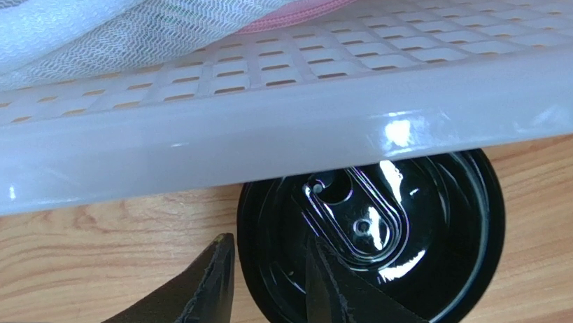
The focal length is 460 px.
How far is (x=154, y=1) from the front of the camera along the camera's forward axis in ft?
0.358

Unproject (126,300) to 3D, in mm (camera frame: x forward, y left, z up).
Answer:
(192, 70, -61)

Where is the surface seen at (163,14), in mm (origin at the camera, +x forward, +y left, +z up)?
(109, 29, 35)

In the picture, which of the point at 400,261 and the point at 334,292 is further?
the point at 400,261

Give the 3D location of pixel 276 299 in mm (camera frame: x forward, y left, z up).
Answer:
(161, 4, -50)

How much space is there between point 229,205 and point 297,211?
0.126 feet

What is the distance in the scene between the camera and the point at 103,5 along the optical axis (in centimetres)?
10.2

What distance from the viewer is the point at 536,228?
201mm

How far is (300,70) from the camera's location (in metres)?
0.099

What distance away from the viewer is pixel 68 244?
0.186 m

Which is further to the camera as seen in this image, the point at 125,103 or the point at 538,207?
the point at 538,207

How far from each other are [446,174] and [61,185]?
0.406 ft

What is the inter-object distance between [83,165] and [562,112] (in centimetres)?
8.3

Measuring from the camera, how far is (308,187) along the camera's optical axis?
16.1 centimetres

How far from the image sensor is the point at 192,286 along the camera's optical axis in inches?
3.79

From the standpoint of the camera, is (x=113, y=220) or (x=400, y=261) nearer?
(x=400, y=261)

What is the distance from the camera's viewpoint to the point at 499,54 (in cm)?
9.1

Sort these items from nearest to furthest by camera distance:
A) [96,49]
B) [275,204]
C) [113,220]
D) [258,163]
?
[258,163]
[96,49]
[275,204]
[113,220]

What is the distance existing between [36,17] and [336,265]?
3.56 inches

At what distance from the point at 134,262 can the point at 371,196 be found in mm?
104

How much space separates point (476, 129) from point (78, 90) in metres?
0.085

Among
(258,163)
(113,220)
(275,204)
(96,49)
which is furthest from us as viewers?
(113,220)

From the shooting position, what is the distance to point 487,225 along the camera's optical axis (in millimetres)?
155
